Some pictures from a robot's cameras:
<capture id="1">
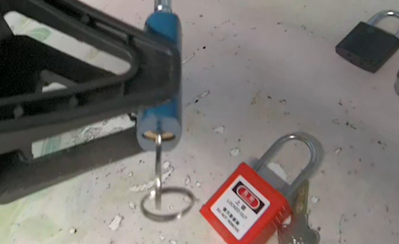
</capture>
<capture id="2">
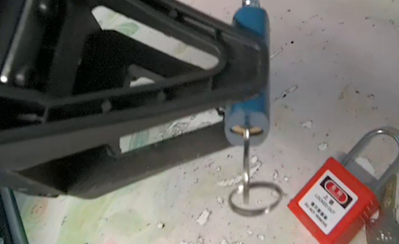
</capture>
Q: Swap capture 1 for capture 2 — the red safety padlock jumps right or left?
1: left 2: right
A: 2: right
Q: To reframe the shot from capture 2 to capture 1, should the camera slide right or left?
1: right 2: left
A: 1: right
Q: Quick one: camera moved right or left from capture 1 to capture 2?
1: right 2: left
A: 2: left
